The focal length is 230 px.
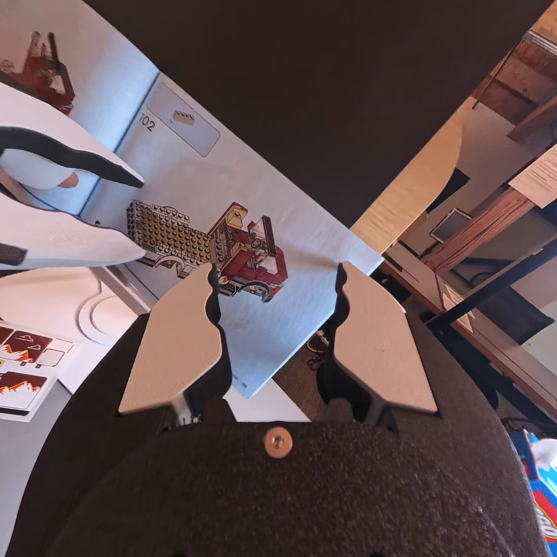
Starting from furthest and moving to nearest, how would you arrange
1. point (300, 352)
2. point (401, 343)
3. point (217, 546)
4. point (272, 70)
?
point (300, 352)
point (272, 70)
point (401, 343)
point (217, 546)

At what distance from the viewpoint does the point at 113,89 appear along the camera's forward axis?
0.494 feet

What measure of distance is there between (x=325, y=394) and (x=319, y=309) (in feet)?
4.535

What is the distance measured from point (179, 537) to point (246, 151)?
0.166 m

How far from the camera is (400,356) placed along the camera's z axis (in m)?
0.073

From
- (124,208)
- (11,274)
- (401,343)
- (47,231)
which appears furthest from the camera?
(11,274)

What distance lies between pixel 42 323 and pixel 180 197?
9.73 inches

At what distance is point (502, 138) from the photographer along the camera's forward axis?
4.450 metres

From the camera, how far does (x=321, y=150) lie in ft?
0.484

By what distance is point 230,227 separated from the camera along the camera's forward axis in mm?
157

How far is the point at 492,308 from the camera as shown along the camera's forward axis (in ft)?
5.741

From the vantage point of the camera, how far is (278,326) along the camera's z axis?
0.163m

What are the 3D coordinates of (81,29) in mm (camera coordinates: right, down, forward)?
(-123, -155, 146)

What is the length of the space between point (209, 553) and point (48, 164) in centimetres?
19.7

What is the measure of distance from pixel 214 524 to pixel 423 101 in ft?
0.649

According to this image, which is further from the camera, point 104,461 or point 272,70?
point 272,70

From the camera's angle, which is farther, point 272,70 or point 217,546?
point 272,70

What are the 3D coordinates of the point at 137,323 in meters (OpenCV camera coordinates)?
(-0.051, 0.016, 0.085)

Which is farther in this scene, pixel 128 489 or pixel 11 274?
pixel 11 274

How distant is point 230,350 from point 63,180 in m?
0.162

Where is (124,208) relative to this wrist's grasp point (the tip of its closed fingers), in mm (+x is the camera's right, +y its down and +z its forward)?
(-109, -41, 22)

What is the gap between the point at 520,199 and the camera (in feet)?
5.593

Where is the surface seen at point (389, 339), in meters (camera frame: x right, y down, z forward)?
(0.037, 0.020, 0.079)

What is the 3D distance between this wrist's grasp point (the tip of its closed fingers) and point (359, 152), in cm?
8.7

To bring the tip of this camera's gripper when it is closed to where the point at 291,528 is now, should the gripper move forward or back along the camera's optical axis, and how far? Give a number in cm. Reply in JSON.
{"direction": "back", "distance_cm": 10.5}

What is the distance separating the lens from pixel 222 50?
14.5 cm

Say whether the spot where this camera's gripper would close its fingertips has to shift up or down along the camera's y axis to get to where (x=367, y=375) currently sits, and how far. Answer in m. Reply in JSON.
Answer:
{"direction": "down", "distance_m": 0.036}
